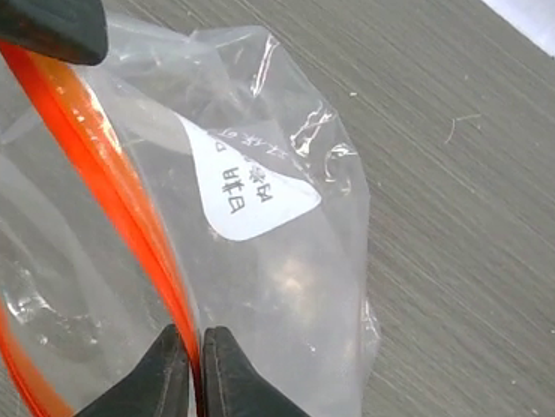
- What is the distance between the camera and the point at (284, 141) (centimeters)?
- 40.6 centimetres.
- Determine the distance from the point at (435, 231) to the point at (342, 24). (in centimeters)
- 18.4 centimetres.
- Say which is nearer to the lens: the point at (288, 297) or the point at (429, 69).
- The point at (288, 297).
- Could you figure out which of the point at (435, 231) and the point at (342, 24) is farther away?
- The point at (342, 24).
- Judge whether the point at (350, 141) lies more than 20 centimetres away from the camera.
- Yes.
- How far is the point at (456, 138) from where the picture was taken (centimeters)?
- 47.7 centimetres.
